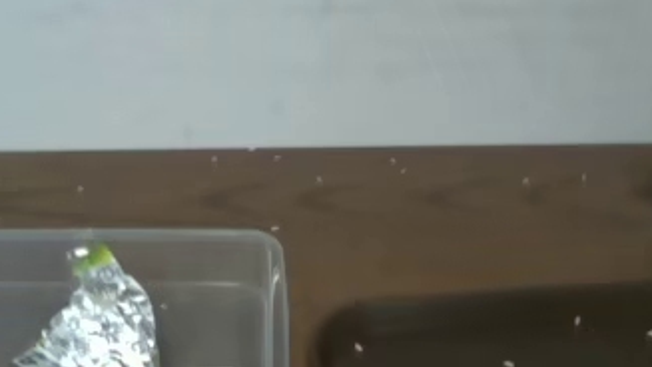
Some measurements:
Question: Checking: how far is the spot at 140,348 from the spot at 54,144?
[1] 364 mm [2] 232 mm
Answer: 1

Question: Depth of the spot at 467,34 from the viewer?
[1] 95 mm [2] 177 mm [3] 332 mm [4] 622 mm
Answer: 4

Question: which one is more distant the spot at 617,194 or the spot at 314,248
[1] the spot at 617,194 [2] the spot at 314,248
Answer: 1

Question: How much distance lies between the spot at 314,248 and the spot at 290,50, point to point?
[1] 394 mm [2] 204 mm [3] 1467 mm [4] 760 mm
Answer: 2

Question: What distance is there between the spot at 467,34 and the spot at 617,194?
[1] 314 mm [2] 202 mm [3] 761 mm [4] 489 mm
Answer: 2

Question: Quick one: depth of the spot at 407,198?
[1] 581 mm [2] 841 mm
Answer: 1

